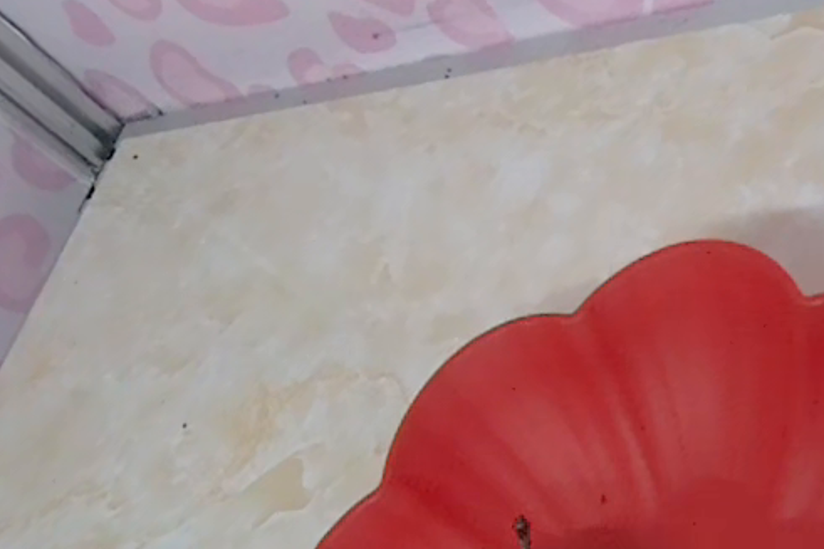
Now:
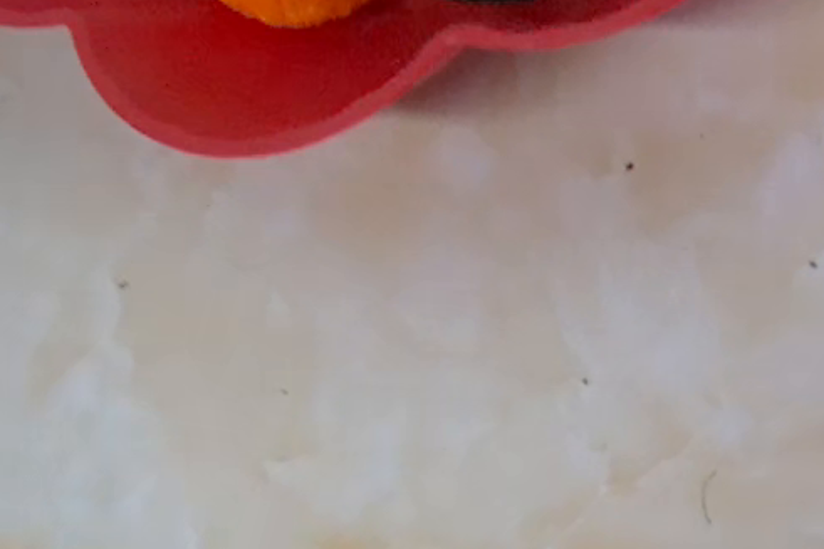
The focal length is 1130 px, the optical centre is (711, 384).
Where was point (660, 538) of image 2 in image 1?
out of view
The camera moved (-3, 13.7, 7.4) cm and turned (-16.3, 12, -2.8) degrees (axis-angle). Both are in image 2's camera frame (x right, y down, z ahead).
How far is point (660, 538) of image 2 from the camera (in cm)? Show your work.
Match in image 1: out of view, so can't triangulate
Estimated depth ≈ 22.6 cm
